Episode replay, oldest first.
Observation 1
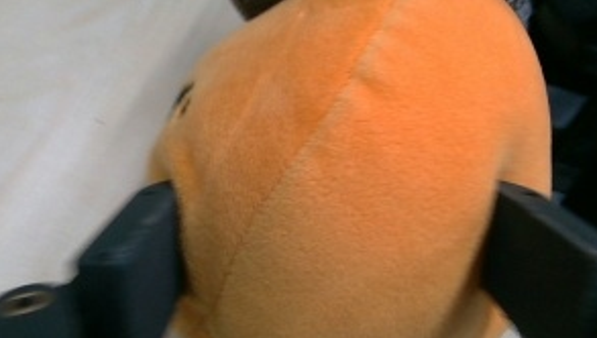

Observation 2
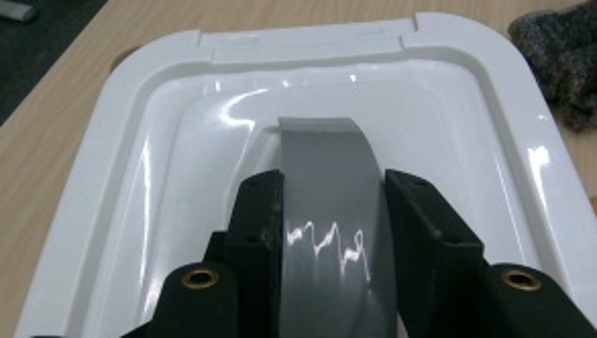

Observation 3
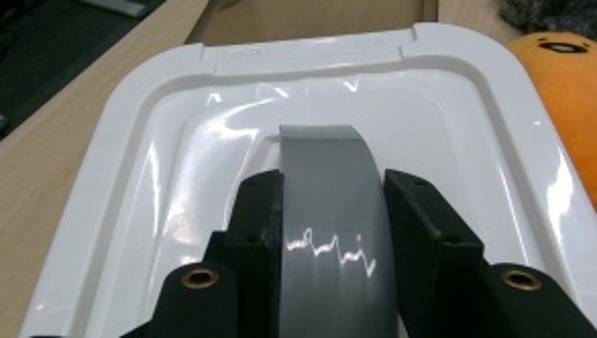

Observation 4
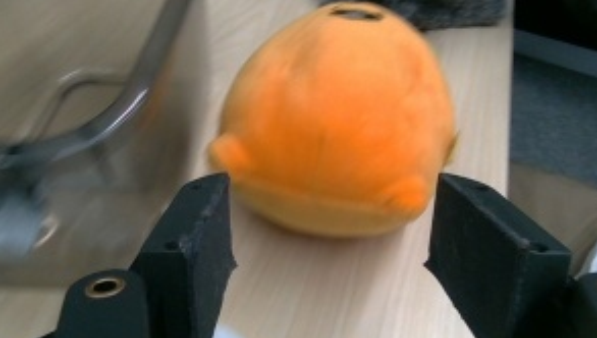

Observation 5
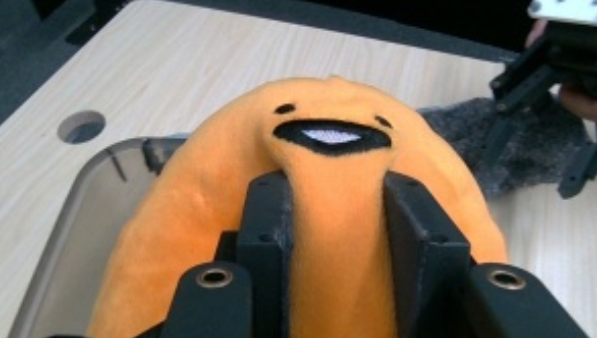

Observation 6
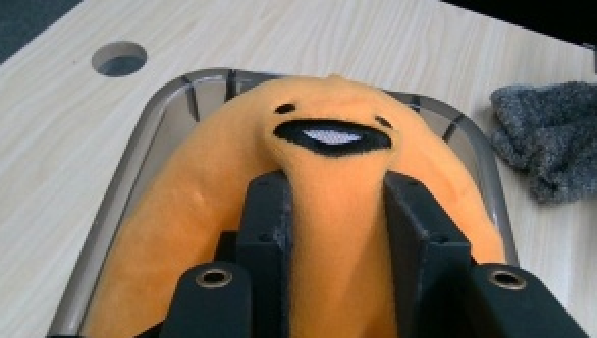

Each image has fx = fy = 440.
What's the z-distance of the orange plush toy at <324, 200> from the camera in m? Around 0.094m.
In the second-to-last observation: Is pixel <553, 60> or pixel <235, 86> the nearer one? Pixel <553, 60>.
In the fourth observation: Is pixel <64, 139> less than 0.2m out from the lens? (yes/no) Yes.
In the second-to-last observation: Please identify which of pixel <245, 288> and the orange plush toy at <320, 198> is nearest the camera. Pixel <245, 288>.
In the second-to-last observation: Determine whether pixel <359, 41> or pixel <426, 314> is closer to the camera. Pixel <426, 314>.
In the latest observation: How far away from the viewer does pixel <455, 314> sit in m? Around 0.077m.
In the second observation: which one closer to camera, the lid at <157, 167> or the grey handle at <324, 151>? The grey handle.
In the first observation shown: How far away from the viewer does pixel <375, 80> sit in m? Around 0.077m.
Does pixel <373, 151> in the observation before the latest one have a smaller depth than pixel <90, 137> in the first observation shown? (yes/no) Yes.
